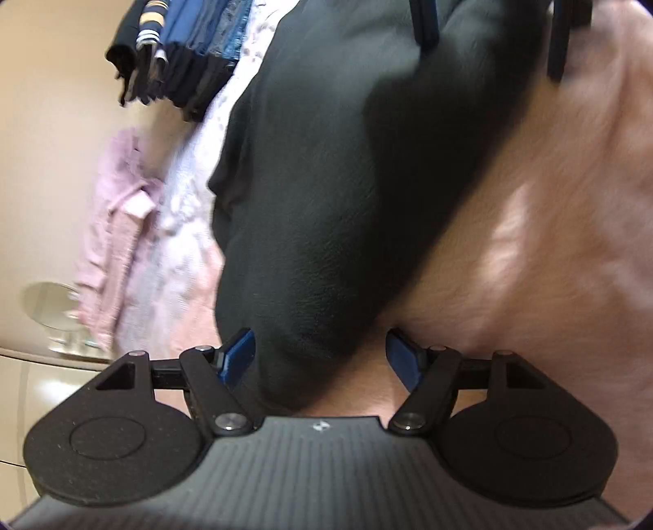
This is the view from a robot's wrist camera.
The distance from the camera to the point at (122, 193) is 66.6 centimeters.
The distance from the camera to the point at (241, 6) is 47.0 centimeters.
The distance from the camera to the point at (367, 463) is 4.9 centimeters.
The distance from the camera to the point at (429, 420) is 6.1 centimeters.
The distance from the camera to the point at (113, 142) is 80.9 centimeters.
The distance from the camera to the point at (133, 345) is 81.6 centimeters.
